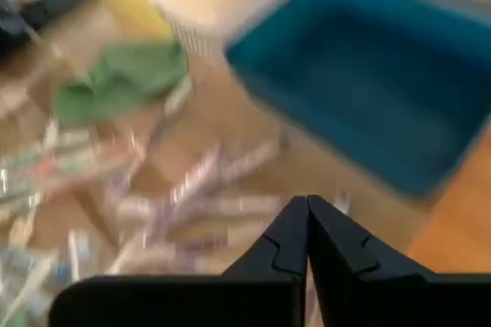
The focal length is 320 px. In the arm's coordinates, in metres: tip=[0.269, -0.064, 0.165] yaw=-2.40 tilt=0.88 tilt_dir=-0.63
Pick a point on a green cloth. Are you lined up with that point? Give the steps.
Green cloth: at (140, 69)
Spot straight below the gripper: (345, 275)
Gap right in the image ≈ -0.245 m
Gap up in the image ≈ 0.265 m
Image right, in the arm's axes = (cos(yaw), sin(yaw)) = (cos(-2.40), sin(-2.40)) = (-0.737, -0.675)
Image up, in the arm's axes = (-sin(yaw), cos(yaw)) = (0.675, -0.737)
Move = gap right · image right + gap up · image up = -0.245 · (-0.737, -0.675) + 0.265 · (0.675, -0.737) = (0.359, -0.030) m
Goal = tip + move = (0.269, -0.064) + (0.359, -0.030) = (0.628, -0.094) m
Length of the move = √(0.359² + (-0.030)²) = 0.360 m
Lined up (within 0.02 m)? 0.360 ≥ 0.02, so no
